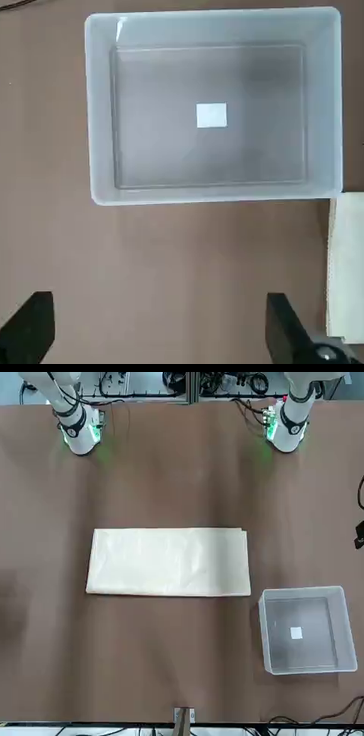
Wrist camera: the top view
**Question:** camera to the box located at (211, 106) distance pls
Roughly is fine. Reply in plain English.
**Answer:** Approximately 56 centimeters.

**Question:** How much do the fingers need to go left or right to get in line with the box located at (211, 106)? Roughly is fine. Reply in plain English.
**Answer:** Best guess: 5 centimeters to the right.

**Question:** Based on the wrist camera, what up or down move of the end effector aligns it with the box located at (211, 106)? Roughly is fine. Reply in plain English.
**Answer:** 11 centimeters up relative to the gripper axis.

